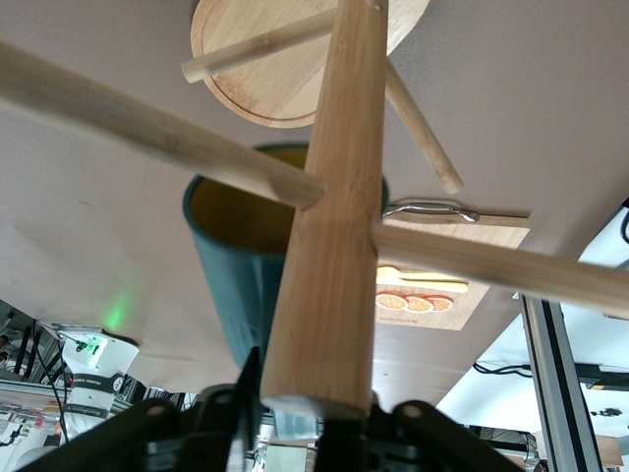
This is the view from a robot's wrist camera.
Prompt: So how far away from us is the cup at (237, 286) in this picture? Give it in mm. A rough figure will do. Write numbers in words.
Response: one hundred thirty-two millimetres

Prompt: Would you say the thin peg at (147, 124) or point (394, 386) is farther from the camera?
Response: point (394, 386)

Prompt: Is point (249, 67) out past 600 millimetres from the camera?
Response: no

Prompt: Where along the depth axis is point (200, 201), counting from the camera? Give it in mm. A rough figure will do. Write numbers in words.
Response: one hundred fifty millimetres

